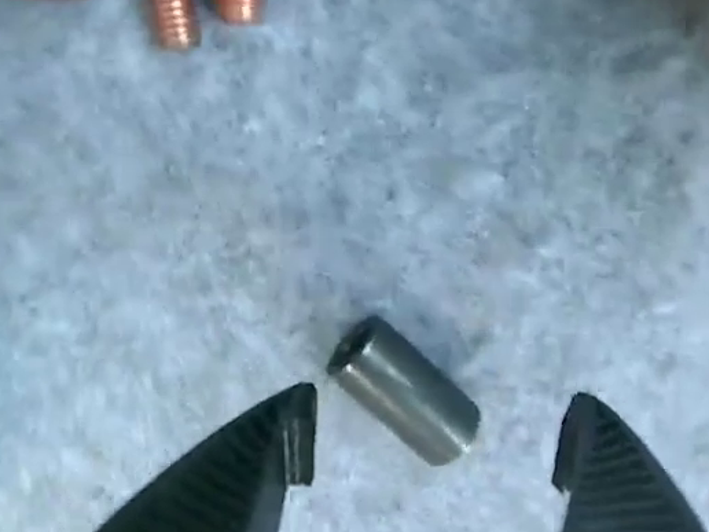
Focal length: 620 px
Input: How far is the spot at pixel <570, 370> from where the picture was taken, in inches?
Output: The spot at pixel <570, 370> sits about 6.4 inches away.
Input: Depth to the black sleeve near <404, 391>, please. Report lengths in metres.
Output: I'd estimate 0.155 metres.
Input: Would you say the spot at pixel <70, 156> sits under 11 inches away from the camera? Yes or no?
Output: yes
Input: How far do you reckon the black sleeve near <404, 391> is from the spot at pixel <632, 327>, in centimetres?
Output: Around 6.1 centimetres, point to point.
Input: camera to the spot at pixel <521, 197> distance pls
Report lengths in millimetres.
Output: It's roughly 140 millimetres from the lens.
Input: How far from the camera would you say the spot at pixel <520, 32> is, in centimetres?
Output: I'd estimate 12.2 centimetres.
